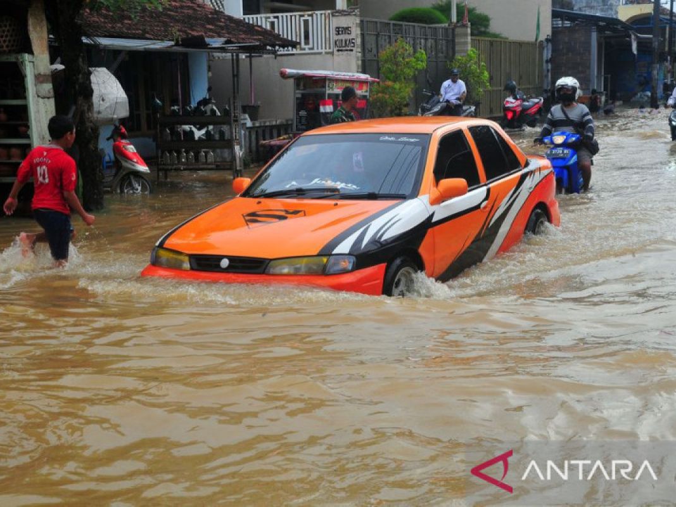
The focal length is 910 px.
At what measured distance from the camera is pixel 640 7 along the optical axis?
6512 cm

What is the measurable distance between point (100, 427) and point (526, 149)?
18.2m

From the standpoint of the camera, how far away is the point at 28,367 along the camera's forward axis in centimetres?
501

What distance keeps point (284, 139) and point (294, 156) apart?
10731 mm

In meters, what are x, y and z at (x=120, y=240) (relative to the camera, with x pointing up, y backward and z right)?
(0.15, -10.49, -2.49)

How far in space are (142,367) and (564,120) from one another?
895 centimetres

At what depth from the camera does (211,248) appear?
6472 mm

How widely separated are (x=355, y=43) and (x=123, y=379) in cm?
1888

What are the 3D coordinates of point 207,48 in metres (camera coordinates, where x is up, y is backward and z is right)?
(3.75, -16.75, -2.39)

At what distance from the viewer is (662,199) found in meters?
12.6

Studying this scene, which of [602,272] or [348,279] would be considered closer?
[348,279]

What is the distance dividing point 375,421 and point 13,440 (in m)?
1.60

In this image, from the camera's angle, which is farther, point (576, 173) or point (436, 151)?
point (576, 173)

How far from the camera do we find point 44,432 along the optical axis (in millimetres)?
4102

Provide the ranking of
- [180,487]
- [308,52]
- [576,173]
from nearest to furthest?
[180,487]
[576,173]
[308,52]

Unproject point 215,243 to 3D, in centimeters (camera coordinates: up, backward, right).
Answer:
(7, -652, -87)

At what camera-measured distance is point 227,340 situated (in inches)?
215

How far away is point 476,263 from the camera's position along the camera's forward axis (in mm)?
7771

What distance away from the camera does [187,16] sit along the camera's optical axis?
719 inches

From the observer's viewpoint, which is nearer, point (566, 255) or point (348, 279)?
point (348, 279)

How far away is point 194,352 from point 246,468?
5.34 feet

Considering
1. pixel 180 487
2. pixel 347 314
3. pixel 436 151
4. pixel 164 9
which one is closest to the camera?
pixel 180 487

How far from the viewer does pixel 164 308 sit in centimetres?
615
